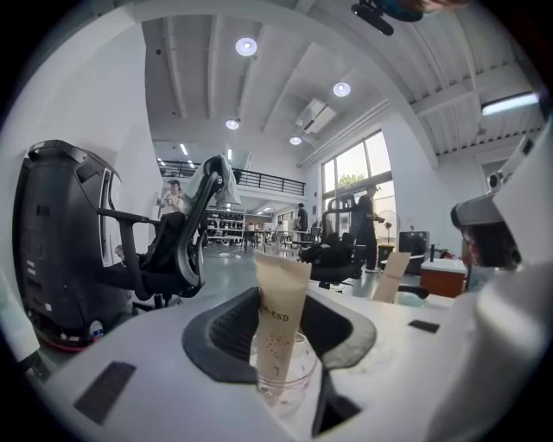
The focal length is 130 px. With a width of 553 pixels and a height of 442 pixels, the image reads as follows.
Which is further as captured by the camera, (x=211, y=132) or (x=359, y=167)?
(x=211, y=132)

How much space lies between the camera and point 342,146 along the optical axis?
4.170 metres

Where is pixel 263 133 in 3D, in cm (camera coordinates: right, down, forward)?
(-67.5, -404.2, 528.1)

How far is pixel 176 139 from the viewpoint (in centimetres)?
427.2

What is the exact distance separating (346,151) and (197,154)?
6372 millimetres

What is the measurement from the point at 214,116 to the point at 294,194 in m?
4.974

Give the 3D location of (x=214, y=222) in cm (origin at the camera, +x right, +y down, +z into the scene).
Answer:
(-253.5, 4.1, 492.5)

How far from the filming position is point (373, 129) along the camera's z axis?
3095mm

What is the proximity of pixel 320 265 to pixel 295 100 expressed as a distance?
5.386m

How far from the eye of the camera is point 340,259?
99.1 centimetres

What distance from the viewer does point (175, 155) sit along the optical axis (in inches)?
187.85

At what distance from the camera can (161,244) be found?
0.548 metres

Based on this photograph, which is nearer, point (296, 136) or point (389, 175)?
point (389, 175)

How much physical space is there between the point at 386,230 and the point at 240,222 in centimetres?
506.7

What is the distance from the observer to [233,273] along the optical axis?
6.580 ft

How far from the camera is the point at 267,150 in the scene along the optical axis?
5.619 meters

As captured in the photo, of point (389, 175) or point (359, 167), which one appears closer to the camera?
point (389, 175)

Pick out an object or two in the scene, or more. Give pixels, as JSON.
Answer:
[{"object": "beige toothbrush packet", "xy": [278, 315]}, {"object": "clear glass cup", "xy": [285, 377]}]
